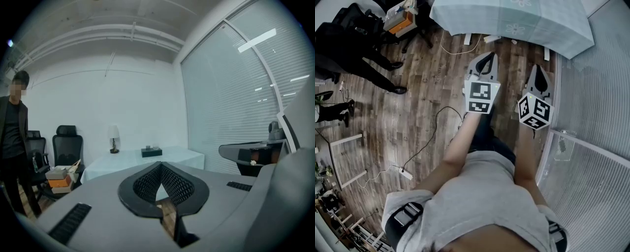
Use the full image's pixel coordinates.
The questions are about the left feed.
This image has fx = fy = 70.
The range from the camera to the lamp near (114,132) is 89 cm.
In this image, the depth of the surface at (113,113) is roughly 101 cm.
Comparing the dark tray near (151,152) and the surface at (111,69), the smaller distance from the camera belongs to the dark tray near (151,152).
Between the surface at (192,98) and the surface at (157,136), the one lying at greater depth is the surface at (157,136).
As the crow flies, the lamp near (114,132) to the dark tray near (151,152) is 56 cm.
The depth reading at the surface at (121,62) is 108 cm.
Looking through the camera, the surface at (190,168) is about 8 cm away.
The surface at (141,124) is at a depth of 115 cm.
